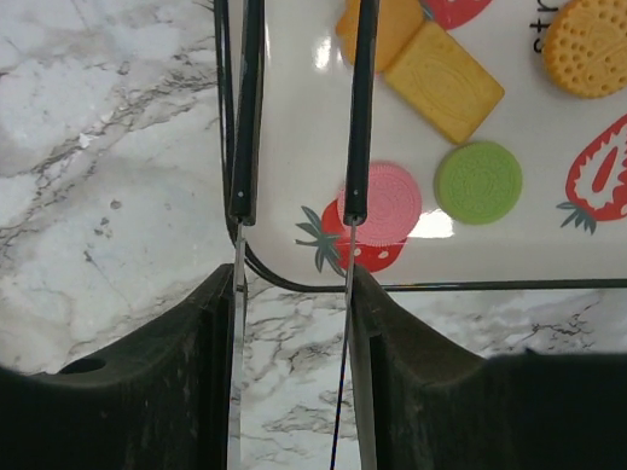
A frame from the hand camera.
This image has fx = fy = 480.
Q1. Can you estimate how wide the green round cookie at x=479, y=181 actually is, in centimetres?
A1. 4.6 cm.

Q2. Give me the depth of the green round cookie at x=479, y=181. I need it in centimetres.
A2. 24.7 cm.

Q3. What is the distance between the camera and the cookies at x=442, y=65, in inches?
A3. 8.9 in.

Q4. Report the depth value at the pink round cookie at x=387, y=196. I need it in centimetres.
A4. 25.0 cm.

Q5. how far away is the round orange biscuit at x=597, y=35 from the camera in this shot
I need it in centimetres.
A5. 21.9 cm.

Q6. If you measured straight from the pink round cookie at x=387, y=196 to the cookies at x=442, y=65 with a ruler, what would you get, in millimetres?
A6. 70 mm.

